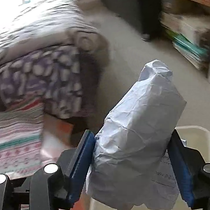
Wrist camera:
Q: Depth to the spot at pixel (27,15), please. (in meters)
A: It's about 0.912 m away.
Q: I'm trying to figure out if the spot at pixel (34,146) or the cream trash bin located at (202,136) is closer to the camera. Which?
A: The cream trash bin located at (202,136) is closer to the camera.
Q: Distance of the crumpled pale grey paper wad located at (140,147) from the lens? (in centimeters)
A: Somewhere near 9.9 cm.
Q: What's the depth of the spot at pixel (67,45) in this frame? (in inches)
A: I'd estimate 21.6 in.
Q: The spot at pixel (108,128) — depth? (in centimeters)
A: Close to 11.0 cm.
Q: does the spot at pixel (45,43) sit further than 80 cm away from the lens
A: no
